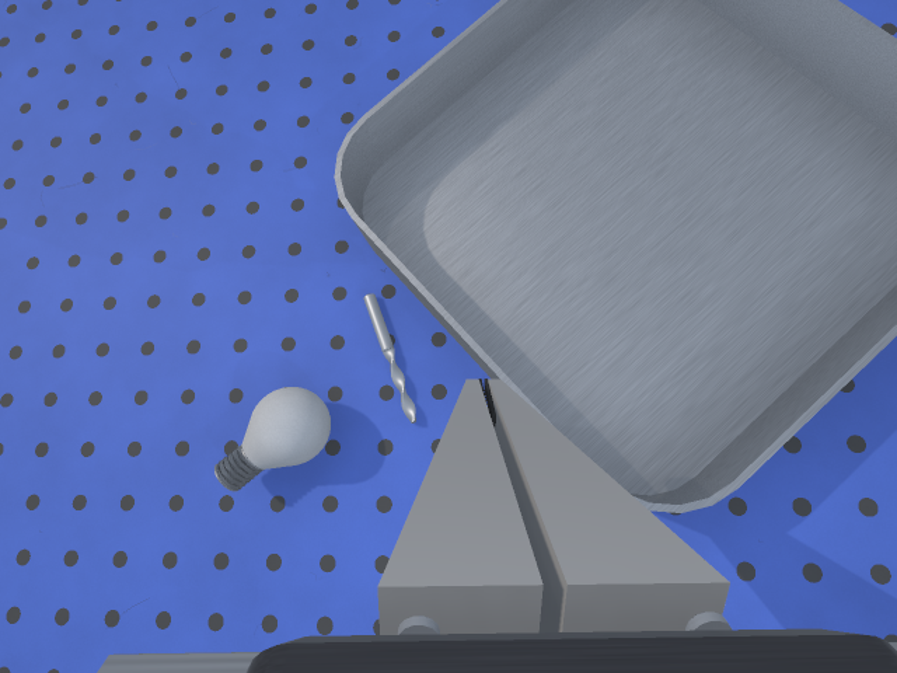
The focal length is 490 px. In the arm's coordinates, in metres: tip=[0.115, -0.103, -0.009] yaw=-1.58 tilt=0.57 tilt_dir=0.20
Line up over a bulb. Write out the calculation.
Bulb: at (278, 436)
Spot straight below the gripper: (490, 405)
Error right in the image: about -0.094 m
Error up in the image: about -0.015 m
Image right, in the arm's axes = (cos(yaw), sin(yaw)) = (cos(-1.58), sin(-1.58)) = (-0.009, -1.000)
Image up, in the arm's axes = (-sin(yaw), cos(yaw)) = (1.000, -0.009)
Move = error right * image right + error up * image up = -0.094 * (-0.009, -1.000) + (-0.015) * (1.000, -0.009) = (-0.014, 0.094) m
Goal = tip + move = (0.115, -0.103) + (-0.014, 0.094) = (0.101, -0.009) m
Distance to move = sqrt((-0.014)^2 + 0.094^2) = 0.095 m
Lined up before moving (within 0.02 m)? 0.095 >= 0.02, so no
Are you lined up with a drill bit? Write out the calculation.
Drill bit: at (390, 355)
Spot straight below the gripper: (490, 405)
Error right in the image: about -0.051 m
Error up in the image: about 0.026 m
Image right, in the arm's axes = (cos(yaw), sin(yaw)) = (cos(-1.58), sin(-1.58)) = (-0.009, -1.000)
Image up, in the arm's axes = (-sin(yaw), cos(yaw)) = (1.000, -0.009)
Move = error right * image right + error up * image up = -0.051 * (-0.009, -1.000) + 0.026 * (1.000, -0.009) = (0.026, 0.051) m
Goal = tip + move = (0.115, -0.103) + (0.026, 0.051) = (0.141, -0.052) m
Distance to move = sqrt(0.026^2 + 0.051^2) = 0.057 m
Lined up (within 0.02 m)? 0.057 >= 0.02, so no
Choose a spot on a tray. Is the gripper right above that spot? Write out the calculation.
Tray: at (648, 219)
Spot straight below the gripper: (490, 405)
Error right in the image: about 0.084 m
Error up in the image: about 0.094 m
Image right, in the arm's axes = (cos(yaw), sin(yaw)) = (cos(-1.58), sin(-1.58)) = (-0.009, -1.000)
Image up, in the arm's axes = (-sin(yaw), cos(yaw)) = (1.000, -0.009)
Move = error right * image right + error up * image up = 0.084 * (-0.009, -1.000) + 0.094 * (1.000, -0.009) = (0.093, -0.085) m
Goal = tip + move = (0.115, -0.103) + (0.093, -0.085) = (0.208, -0.188) m
Distance to move = sqrt(0.093^2 + (-0.085)^2) = 0.126 m
Lined up (within 0.02 m)? 0.126 >= 0.02, so no
